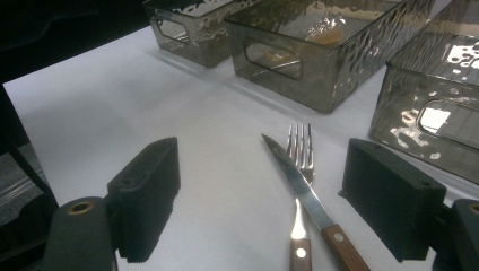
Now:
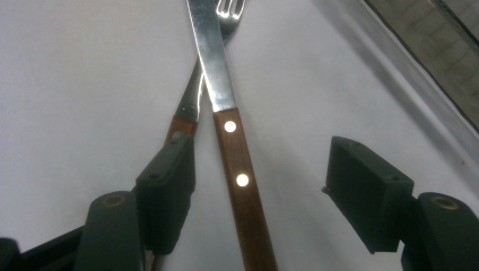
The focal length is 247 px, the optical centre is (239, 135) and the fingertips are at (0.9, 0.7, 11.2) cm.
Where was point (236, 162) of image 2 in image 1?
[354, 262]
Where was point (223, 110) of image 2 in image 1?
[327, 227]
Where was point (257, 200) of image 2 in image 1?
out of view
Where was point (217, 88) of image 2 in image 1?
[317, 214]
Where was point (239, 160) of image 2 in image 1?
[355, 260]
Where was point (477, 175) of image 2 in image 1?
out of view
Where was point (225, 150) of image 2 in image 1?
[342, 256]
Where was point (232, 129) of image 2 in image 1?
[340, 239]
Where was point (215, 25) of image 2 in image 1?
[300, 174]
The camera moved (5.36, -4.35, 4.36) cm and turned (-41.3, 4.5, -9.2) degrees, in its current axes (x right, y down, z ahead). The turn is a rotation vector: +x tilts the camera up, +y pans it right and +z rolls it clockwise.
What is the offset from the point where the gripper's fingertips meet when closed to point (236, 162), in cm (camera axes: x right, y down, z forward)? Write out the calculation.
Match in image 1: (354, 262)
Lens distortion: small
With the camera's turn undone = (354, 262) rotated by (41.3, -4.5, 9.2) degrees = (315, 86)
Shift in x = 315 - 236 = 79 px
Pixels from centre = 315 - 239 = 76 px
Depth = (focal length * move right - pixels from centre * move ahead) / shift = (247 * 5.36 - 76 * 4.36) / 79 = (1323.92 - 331.36) / 79 = 992.56 / 79 = 12.6 cm
Right of the camera = (x - centre x) * depth / focal length = (236 - 239) * 12.6 / 247 = -0.2 cm
Down from the camera = (y - centre y) * depth / focal length = (162 - 135) * 12.6 / 247 = 1.4 cm
From the fingertips = (right, down, depth) - fingertips = (-0.2, 1.4, 12.6) - (0.9, 0.7, 11.2) = (-1.1, 0.7, 1.4) cm
Between the fingers? maybe
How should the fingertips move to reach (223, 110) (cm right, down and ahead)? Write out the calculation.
Match in image 1: (327, 227)
Lens distortion: small
With the camera's turn undone = (327, 227) rotated by (41.3, -4.5, 9.2) degrees = (303, 53)
Shift in x = 303 - 223 = 80 px
Pixels from centre = 303 - 239 = 64 px
Depth = (focal length * move right - pixels from centre * move ahead) / shift = (247 * 5.36 - 64 * 4.36) / 80 = (1323.92 - 279.04) / 80 = 1044.88 / 80 = 13.1 cm
Right of the camera = (x - centre x) * depth / focal length = (223 - 239) * 13.1 / 247 = -0.8 cm
Down from the camera = (y - centre y) * depth / focal length = (110 - 135) * 13.1 / 247 = -1.3 cm
From the fingertips = (right, down, depth) - fingertips = (-0.8, -1.3, 13.1) - (0.9, 0.7, 11.2) = (-1.7, -2.0, 1.9) cm
Between the fingers? no
